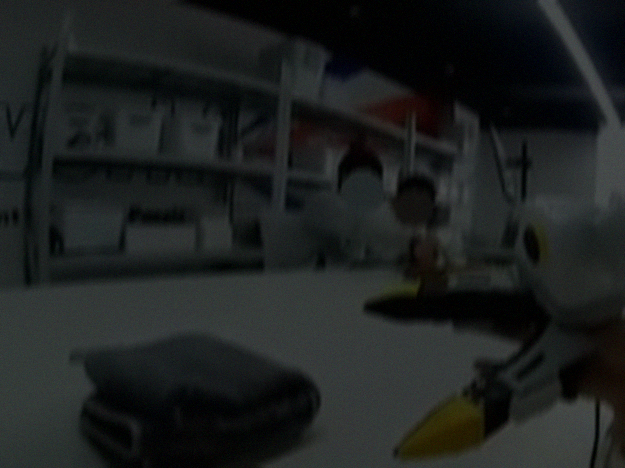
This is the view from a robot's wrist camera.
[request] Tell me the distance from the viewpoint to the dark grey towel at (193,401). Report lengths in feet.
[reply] 1.0 ft
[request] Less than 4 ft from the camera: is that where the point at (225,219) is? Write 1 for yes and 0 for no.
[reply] 0
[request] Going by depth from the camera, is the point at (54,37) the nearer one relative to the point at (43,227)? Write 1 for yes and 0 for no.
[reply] 0
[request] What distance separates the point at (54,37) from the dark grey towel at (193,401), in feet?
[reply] 9.6 ft
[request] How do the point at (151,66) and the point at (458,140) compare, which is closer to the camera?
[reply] the point at (151,66)
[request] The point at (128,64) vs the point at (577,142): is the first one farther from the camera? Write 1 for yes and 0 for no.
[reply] 0
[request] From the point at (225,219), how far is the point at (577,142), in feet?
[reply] 17.1 ft
